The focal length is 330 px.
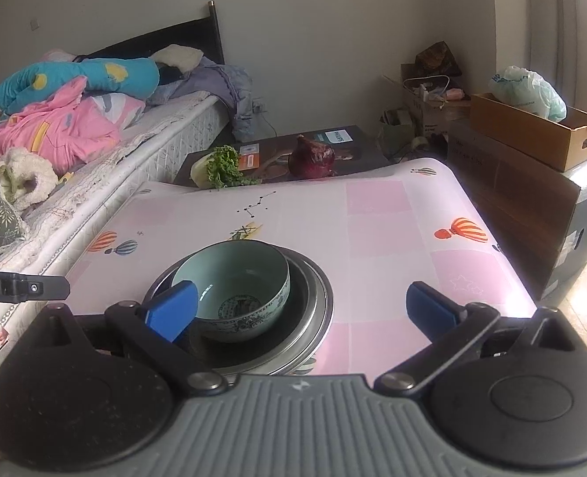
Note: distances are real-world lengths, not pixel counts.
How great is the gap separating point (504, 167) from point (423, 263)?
0.69 metres

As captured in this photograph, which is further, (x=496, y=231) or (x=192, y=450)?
(x=496, y=231)

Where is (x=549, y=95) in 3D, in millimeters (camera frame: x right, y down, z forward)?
(767, -406, 688)

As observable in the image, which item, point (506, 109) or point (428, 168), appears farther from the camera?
point (506, 109)

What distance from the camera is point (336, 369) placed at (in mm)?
284

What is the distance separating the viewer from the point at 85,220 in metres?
0.64

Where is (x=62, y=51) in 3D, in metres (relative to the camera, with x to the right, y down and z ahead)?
(-1.204, -0.917, 1.169)

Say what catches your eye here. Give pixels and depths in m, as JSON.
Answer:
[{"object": "bowl", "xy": [237, 291], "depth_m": 0.348}]

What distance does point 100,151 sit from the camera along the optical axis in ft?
2.74

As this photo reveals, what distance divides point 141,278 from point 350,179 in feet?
1.26

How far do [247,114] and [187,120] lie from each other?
0.51m

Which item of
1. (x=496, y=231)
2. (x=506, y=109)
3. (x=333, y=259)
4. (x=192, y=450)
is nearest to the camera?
(x=192, y=450)

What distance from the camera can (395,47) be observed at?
157.1cm

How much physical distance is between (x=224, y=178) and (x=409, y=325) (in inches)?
20.12

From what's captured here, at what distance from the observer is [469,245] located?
38.6 cm

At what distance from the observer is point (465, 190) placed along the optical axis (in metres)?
1.04

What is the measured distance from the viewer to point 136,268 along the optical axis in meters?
0.45

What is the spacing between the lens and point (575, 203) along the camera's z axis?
59.4 centimetres
